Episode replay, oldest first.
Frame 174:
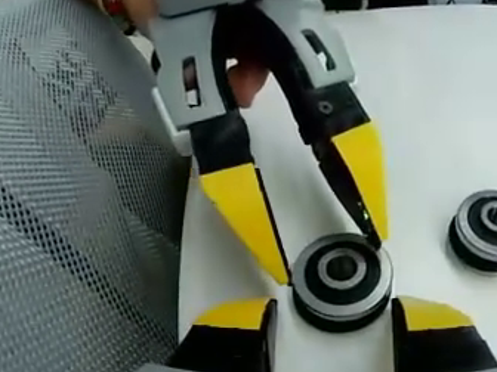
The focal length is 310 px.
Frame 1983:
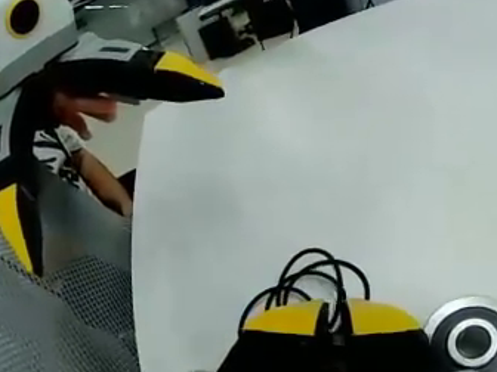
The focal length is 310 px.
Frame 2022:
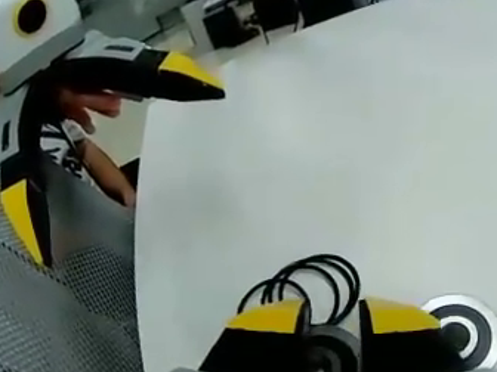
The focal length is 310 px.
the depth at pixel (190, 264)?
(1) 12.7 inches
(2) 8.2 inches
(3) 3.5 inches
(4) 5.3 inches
(2) 8.2 inches

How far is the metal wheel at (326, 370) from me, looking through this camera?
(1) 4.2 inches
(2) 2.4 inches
(1) 4.2 inches

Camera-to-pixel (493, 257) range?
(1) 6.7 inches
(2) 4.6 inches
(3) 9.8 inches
(2) 4.6 inches

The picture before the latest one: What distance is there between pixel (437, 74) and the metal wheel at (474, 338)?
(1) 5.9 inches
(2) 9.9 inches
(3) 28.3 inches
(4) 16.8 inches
(2) 9.9 inches

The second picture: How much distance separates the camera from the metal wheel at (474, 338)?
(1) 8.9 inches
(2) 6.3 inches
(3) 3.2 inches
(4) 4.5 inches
(3) 3.2 inches

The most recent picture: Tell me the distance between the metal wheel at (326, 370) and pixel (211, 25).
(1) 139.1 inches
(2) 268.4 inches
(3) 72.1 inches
(1) 139.1 inches

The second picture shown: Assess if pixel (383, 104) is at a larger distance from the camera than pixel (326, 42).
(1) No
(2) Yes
(1) No

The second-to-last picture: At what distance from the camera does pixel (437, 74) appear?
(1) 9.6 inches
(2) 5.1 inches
(1) 9.6 inches

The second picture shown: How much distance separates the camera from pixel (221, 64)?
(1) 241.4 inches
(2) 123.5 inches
(2) 123.5 inches

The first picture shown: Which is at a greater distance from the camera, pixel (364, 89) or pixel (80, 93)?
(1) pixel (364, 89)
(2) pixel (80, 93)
(1) pixel (364, 89)

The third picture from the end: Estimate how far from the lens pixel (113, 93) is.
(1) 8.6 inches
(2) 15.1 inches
(1) 8.6 inches

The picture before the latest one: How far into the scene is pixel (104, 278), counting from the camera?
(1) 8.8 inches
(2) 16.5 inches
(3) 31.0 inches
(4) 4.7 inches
(1) 8.8 inches

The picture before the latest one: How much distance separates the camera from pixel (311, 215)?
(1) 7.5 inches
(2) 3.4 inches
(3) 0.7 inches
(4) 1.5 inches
(1) 7.5 inches

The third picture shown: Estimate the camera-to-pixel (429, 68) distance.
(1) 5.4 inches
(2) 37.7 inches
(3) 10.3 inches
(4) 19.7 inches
(3) 10.3 inches

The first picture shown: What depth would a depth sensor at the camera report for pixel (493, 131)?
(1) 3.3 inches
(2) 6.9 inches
(2) 6.9 inches

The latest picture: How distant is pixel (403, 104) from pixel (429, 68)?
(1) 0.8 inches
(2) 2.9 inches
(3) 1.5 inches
(2) 2.9 inches

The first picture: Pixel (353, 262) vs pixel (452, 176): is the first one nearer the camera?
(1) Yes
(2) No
(1) Yes

